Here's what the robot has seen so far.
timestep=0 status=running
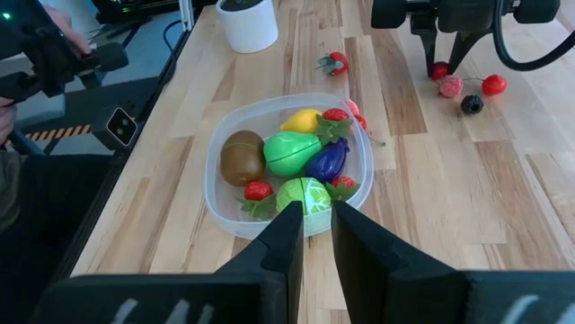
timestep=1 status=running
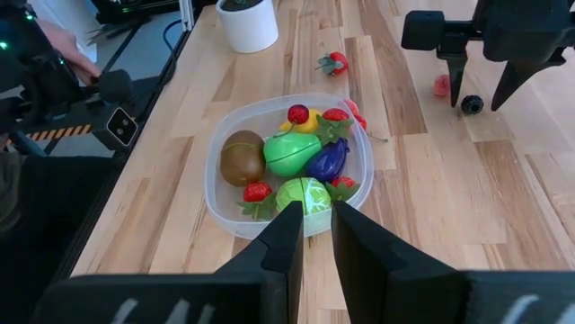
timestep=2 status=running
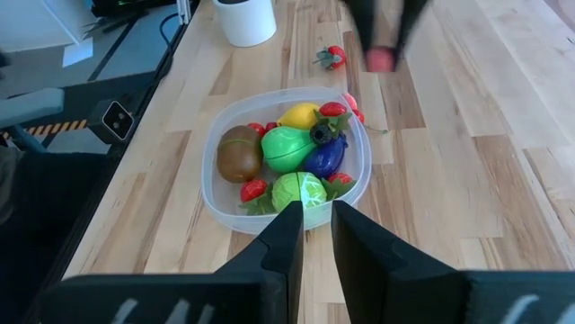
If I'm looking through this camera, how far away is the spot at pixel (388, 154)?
33.3 cm.
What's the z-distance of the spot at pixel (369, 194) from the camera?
30.7 cm.
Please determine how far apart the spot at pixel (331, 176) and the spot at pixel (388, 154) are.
8.6 cm.
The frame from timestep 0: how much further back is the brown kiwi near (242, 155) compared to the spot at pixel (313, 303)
4.9 cm.
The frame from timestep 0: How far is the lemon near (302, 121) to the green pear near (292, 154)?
4.3 cm.
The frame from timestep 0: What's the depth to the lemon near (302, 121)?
31.2 cm.
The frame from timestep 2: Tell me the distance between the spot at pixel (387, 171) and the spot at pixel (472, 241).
10.2 cm.
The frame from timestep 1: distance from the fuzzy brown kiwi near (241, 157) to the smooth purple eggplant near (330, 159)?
9.2 cm.
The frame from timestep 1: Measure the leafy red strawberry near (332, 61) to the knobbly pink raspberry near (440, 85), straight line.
15.0 cm.
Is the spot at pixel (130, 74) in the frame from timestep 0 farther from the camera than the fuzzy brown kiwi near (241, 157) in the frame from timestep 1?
Yep.
